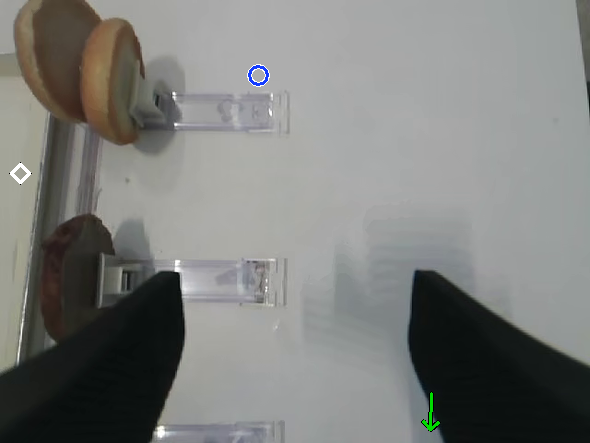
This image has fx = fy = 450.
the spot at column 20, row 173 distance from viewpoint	39.0 centimetres
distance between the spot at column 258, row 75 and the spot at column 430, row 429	33.0 centimetres
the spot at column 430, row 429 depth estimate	35.7 centimetres
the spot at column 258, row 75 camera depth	40.9 centimetres
